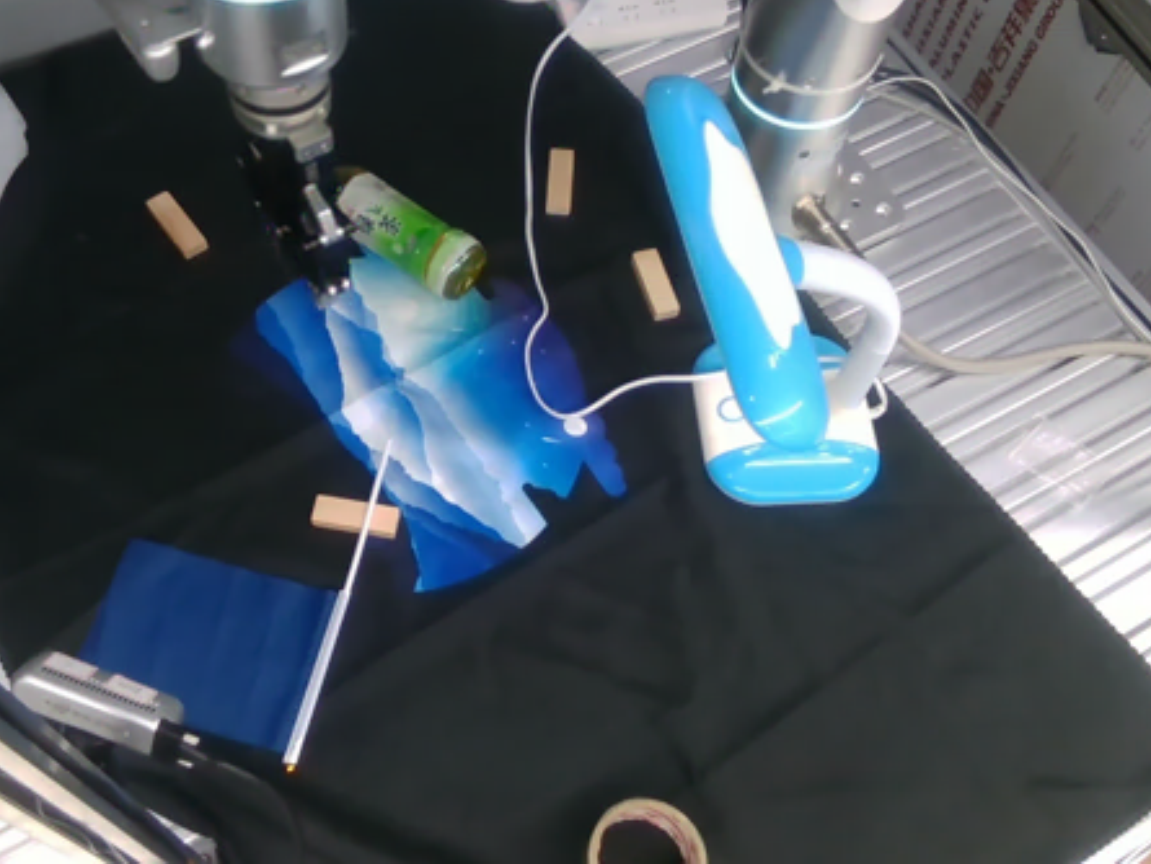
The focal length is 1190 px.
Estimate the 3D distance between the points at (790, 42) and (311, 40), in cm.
46.3
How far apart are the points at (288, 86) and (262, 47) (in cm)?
3.5
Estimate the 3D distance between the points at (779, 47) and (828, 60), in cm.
4.3
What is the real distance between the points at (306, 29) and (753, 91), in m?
0.500
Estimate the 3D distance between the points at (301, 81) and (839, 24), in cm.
47.2
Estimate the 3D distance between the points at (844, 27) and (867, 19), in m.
0.019
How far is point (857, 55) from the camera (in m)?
1.012
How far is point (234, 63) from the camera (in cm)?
74.0
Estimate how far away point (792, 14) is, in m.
0.990
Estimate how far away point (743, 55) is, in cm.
107.4
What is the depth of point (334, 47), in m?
0.760
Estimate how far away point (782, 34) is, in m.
1.010
